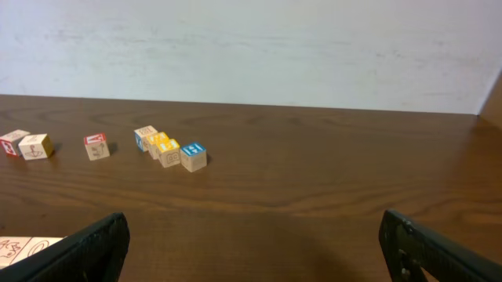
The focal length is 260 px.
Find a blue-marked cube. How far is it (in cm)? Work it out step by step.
Location: (194, 153)
Opposite edges: (194, 142), (194, 171)
Size in the image = 171 - 142 = 29 px
Real size ≈ 4.3 cm
Distance = focal length × real size / size in the image = 260 × 4.3 / 29 = 38.6 cm
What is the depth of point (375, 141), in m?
0.49
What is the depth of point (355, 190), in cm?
36.5
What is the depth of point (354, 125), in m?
0.54
